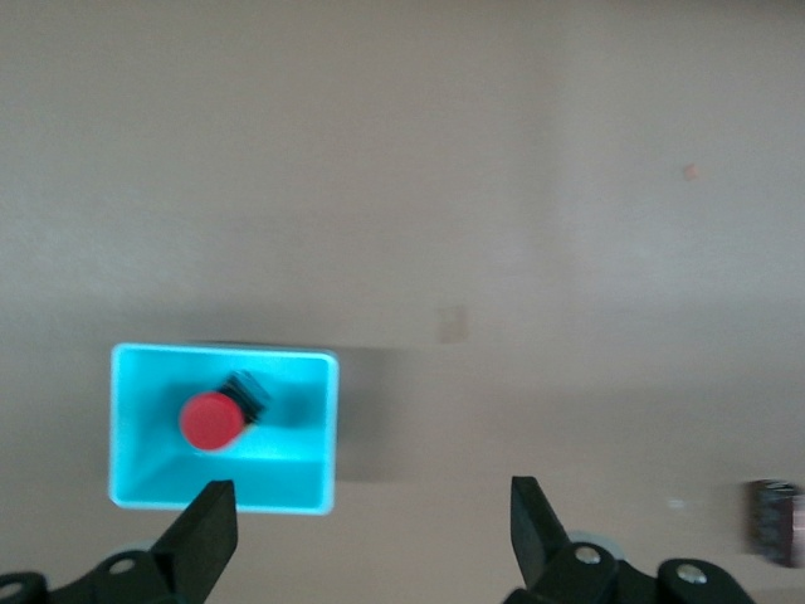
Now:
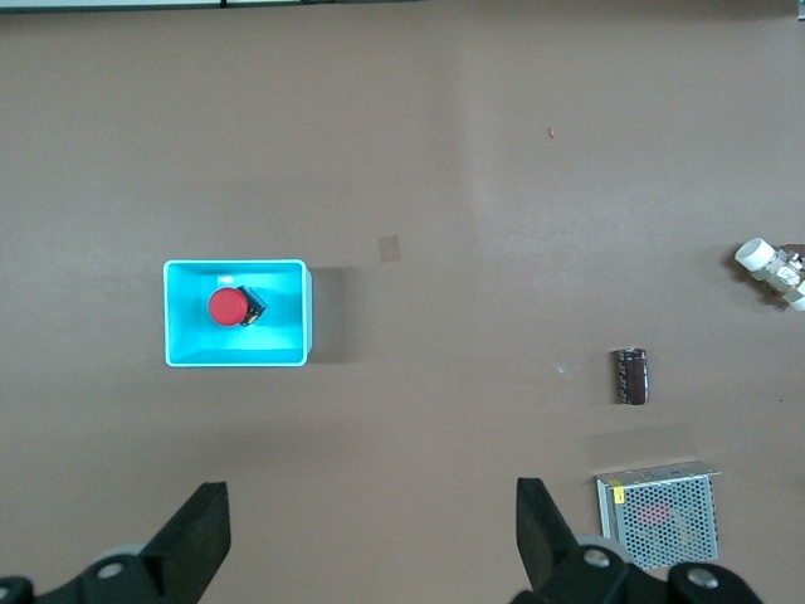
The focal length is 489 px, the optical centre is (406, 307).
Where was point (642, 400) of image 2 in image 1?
[787, 560]
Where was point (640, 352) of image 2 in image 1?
[788, 489]
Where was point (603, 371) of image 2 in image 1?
[731, 508]
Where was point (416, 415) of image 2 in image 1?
[473, 559]
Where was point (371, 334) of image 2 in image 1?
[417, 444]
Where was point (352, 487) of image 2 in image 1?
out of view
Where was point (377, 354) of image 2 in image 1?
[424, 472]
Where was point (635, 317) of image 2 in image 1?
[783, 437]
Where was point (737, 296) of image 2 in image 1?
out of view
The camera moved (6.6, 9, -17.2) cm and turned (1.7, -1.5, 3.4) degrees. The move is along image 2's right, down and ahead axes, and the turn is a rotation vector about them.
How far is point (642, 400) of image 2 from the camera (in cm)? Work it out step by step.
In image 1: (787, 560)
Lens distortion: small
Corrected for the turn = (787, 560) rotated by (-1.7, 1.5, -3.4) degrees = (830, 560)
Parallax in x = 830 - 642 = 188 px
Pixels from centre = 830 - 406 = 424 px
Depth = (focal length · move right - pixels from centre · move ahead) / parallax = (489 · 6.6 - 424 · (-17.2)) / 188 = (3227.4 - (-7292.8)) / 188 = 10520.2 / 188 = 56.0 cm
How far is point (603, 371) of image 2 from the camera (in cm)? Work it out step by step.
In image 1: (731, 508)
Lens distortion: small
Corrected for the turn = (731, 508) rotated by (-1.7, 1.5, -3.4) degrees = (766, 508)
Parallax in x = 766 - 603 = 163 px
Pixels from centre = 766 - 406 = 360 px
Depth = (focal length · move right - pixels from centre · move ahead) / parallax = (489 · 6.6 - 360 · (-17.2)) / 163 = (3227.4 - (-6192)) / 163 = 9419.4 / 163 = 57.8 cm
